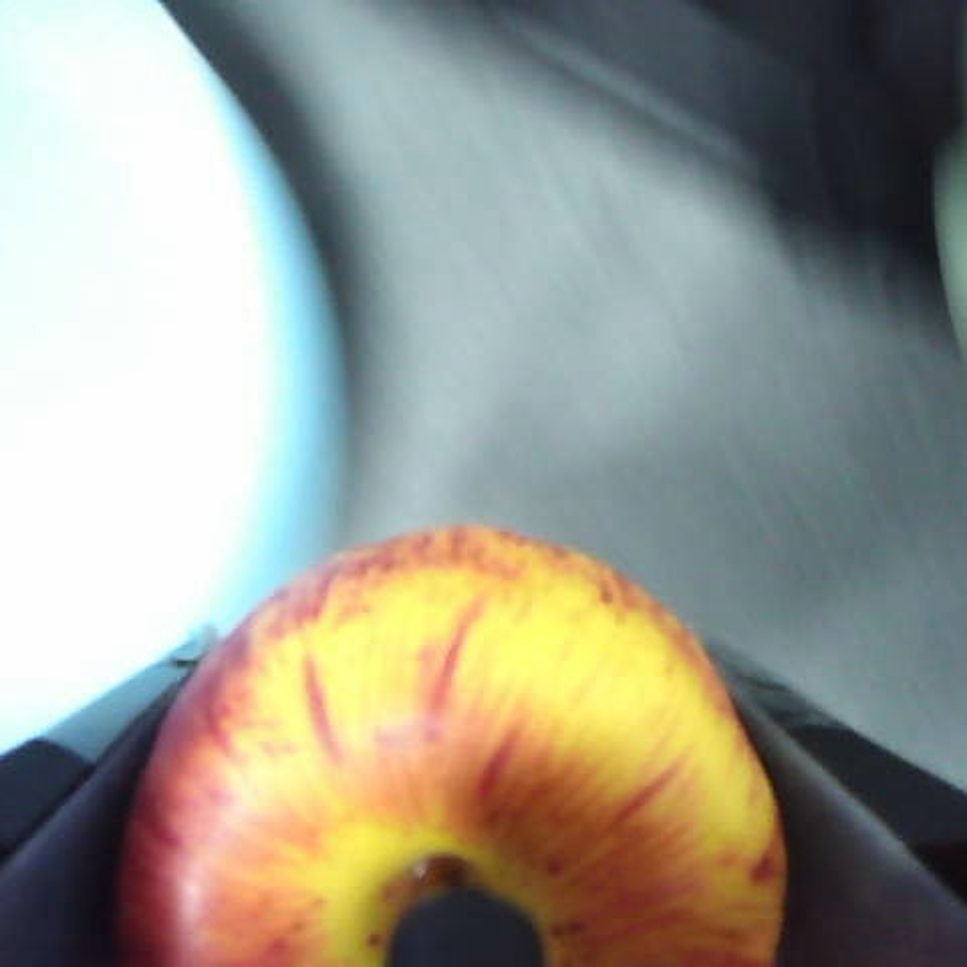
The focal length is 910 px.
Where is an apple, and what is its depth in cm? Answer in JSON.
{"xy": [460, 706], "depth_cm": 7.9}
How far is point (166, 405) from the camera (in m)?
0.201
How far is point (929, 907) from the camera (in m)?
0.077
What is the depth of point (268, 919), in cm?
7.9
